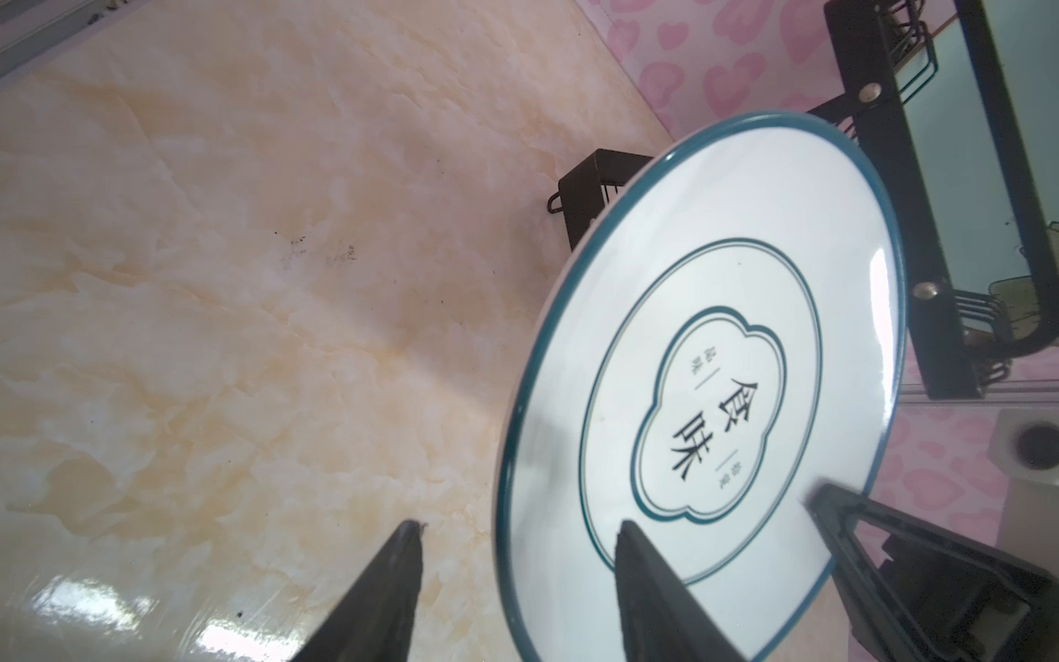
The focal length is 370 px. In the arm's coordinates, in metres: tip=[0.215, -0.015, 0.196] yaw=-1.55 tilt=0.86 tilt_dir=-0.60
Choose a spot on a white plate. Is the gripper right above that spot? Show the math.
White plate: at (707, 391)
Spot straight below the gripper: (512, 544)
Offset right in the picture ≈ 0.082 m
Offset up in the picture ≈ 0.036 m
Picture right, in the arm's axes = (cos(yaw), sin(yaw)) = (cos(-1.55), sin(-1.55)) = (0.021, -1.000)
Picture up, in the arm's axes = (-sin(yaw), cos(yaw)) = (1.000, 0.021)
Move = offset right × picture right + offset up × picture up = 0.082 × (0.021, -1.000) + 0.036 × (1.000, 0.021) = (0.038, -0.081) m
Target = tip + move = (0.215, -0.015) + (0.038, -0.081) = (0.253, -0.096) m
Distance to move = √(0.038² + (-0.081)²) = 0.089 m
Lined up (within 0.02 m)? 0.089 ≥ 0.02, so no
